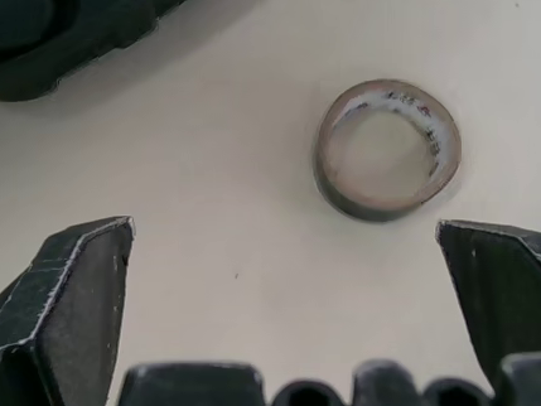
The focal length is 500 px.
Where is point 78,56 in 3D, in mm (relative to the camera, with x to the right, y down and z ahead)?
(-71, -54, 184)

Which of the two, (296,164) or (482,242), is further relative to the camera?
(296,164)

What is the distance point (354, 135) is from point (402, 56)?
48 millimetres

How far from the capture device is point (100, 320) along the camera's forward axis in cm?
7.8

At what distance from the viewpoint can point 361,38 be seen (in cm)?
21.4

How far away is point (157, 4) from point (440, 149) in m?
0.12

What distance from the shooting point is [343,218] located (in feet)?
0.64

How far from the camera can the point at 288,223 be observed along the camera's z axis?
192mm

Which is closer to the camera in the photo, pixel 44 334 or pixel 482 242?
pixel 44 334

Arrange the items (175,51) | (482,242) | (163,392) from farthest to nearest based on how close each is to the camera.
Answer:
(175,51)
(482,242)
(163,392)

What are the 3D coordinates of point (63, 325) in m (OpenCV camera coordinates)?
(-0.027, 0.016, 0.063)

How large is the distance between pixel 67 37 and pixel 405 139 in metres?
0.13

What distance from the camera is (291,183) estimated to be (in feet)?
0.65

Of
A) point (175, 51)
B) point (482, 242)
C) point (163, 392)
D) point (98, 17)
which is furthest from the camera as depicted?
point (175, 51)

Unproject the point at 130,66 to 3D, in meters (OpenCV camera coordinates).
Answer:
(-0.058, -0.057, 0.206)

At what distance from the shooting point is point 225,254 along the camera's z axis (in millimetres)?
186

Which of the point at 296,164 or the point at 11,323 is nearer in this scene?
the point at 11,323

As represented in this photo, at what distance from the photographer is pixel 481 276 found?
0.293ft

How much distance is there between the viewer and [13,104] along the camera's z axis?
0.646 ft

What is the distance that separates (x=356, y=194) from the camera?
18.4 centimetres

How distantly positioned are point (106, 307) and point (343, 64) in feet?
0.53
